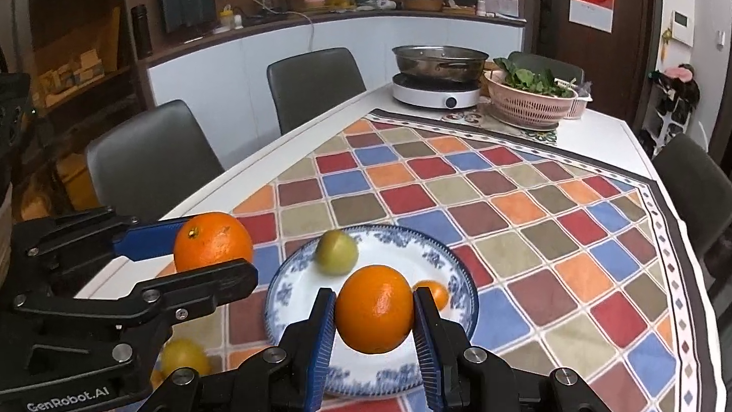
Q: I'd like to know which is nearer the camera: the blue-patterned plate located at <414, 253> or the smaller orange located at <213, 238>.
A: The smaller orange
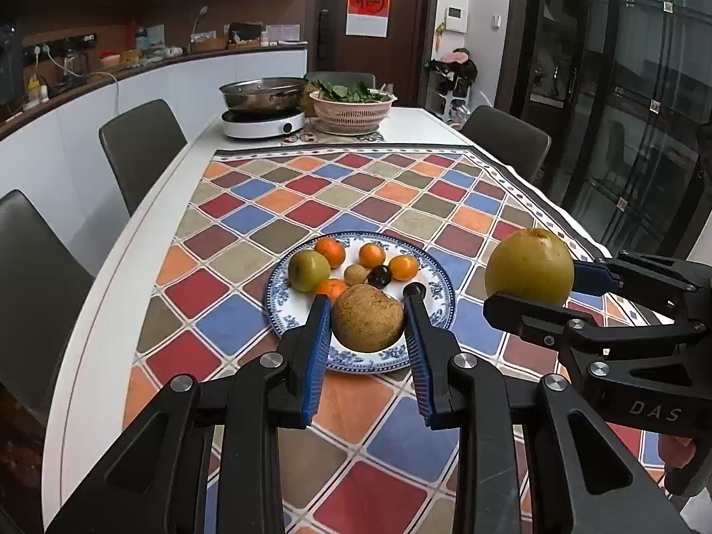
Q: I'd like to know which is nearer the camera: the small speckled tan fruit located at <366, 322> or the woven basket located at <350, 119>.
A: The small speckled tan fruit
